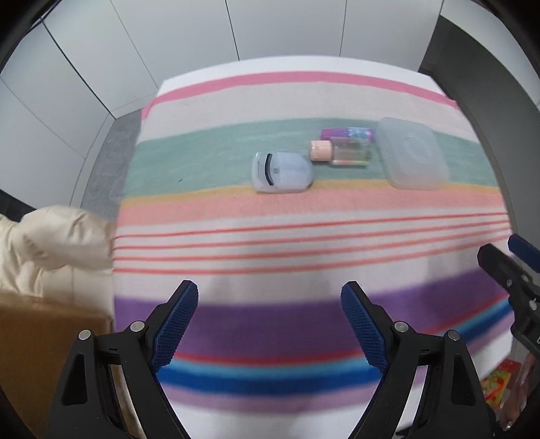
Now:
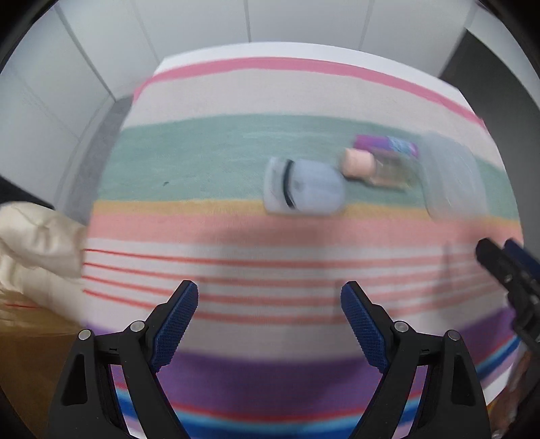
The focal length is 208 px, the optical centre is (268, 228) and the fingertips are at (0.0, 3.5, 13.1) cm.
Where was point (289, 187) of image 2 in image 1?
[269, 172]
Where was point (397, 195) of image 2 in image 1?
[359, 171]
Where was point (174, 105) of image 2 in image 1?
[179, 121]
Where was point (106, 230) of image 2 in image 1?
[133, 219]
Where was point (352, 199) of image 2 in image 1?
[319, 177]
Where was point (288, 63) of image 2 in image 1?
[268, 77]
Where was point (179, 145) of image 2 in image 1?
[186, 151]
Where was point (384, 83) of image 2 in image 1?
[350, 82]
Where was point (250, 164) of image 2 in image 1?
[242, 160]
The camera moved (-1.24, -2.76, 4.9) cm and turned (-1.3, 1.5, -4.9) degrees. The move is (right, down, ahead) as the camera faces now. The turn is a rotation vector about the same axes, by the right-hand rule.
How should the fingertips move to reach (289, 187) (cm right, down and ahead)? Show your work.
Same point in image 1: (269, 172)
Lens distortion: small
Without the rotation = (269, 172) rotated by (1.3, -1.5, 4.9) degrees = (269, 167)
Parallax in x = 269 − 289 = -20 px
Pixels from centre = 269 − 268 = 1 px
Depth = (focal length × move right − pixels from centre × move ahead) / parallax = (208 × (-1.24) − 1 × 4.9) / (-20) = (-257.92 − 4.9) / (-20) = -262.82 / (-20) = 13.1 cm
Right of the camera = (x − centre x) × depth / focal length = (289 − 268) × 13.1 / 208 = 1.3 cm
Down from the camera = (y − centre y) × depth / focal length = (187 − 228) × 13.1 / 208 = -2.6 cm
Offset = (right, down, depth) − fingertips = (1.3, -2.6, 13.1) − (0.0, 3.5, 13.1) = (1.3, -6.1, 0.0) cm
Between the fingers? no
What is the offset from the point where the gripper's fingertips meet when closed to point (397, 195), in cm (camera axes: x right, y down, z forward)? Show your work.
Same point in image 1: (359, 171)
Lens distortion: too large to triangulate
Estimated depth ≈ 14.1 cm
Right of the camera ≈ 10.3 cm
Down from the camera ≈ -2.6 cm
Offset = (right, down, depth) − fingertips = (10.3, -2.6, 14.1) − (0.0, 3.5, 13.1) = (10.3, -6.1, 1.0) cm
Between the fingers? no
